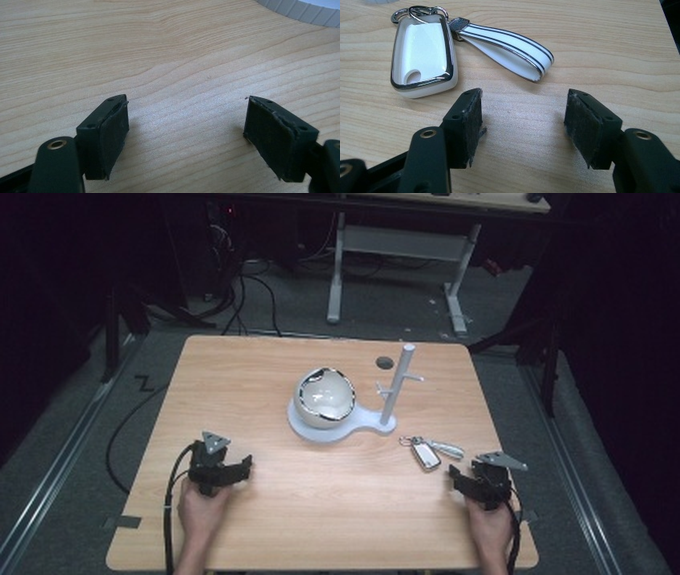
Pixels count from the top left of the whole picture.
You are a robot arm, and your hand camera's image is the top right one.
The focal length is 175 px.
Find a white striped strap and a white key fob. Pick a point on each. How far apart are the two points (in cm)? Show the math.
White striped strap: pixel (508, 44), depth ≈ 11.8 cm
White key fob: pixel (423, 51), depth ≈ 11.9 cm
Offset across the image ≈ 5.9 cm
Depth offset = 11.9 − 11.8 = 0.1 cm
Straight-line distance = √(offset across the image² + depth offset²) = √(5.9² + 0.1²) = 5.9 cm
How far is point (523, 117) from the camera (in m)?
0.111
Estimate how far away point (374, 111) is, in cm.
11.2
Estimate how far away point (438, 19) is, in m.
0.136
